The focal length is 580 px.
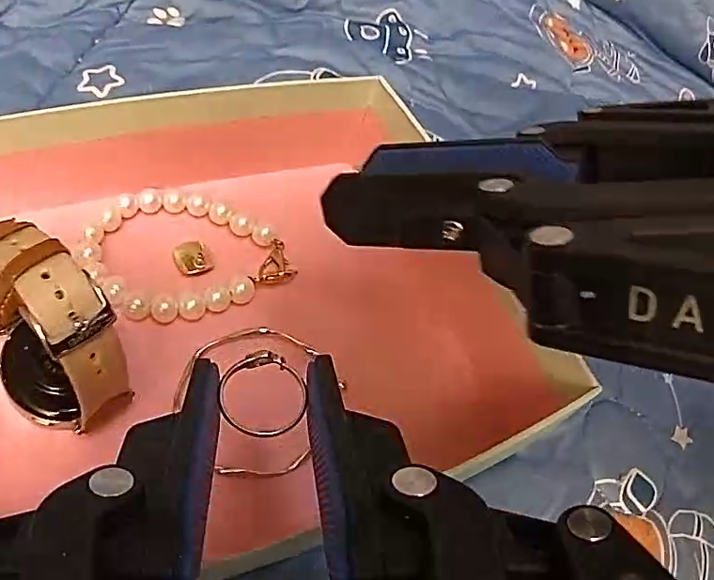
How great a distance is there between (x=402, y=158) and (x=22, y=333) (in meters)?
0.127

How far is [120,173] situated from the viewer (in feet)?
0.657

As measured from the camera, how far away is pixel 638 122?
13.3 centimetres

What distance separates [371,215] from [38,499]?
123mm

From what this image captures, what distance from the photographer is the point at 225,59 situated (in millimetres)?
275

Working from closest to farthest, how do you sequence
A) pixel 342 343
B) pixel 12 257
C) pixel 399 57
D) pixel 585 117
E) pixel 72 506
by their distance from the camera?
pixel 72 506 < pixel 12 257 < pixel 585 117 < pixel 342 343 < pixel 399 57

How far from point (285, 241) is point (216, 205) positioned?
0.099 ft

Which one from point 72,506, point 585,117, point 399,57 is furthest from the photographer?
point 399,57

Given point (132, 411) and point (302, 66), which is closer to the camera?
point (132, 411)

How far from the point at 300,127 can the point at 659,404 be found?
0.207 m

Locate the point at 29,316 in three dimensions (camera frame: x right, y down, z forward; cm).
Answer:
(-7.5, 0.8, 11.8)

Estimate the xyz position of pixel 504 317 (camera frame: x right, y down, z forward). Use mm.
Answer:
(51, 10, 193)

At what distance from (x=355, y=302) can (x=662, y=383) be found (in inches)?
6.30

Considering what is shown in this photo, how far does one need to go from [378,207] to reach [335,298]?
84mm

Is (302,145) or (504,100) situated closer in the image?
(302,145)

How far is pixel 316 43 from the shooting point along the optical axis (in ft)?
1.009

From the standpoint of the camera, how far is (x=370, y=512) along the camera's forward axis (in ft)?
0.265

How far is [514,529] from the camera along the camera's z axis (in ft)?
0.261

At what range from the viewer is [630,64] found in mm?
438

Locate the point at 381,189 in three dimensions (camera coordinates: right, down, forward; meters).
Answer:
(0.006, -0.023, 0.134)

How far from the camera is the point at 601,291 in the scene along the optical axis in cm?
7.8

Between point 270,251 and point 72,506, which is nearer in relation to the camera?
point 72,506

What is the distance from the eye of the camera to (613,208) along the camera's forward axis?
9.0 centimetres
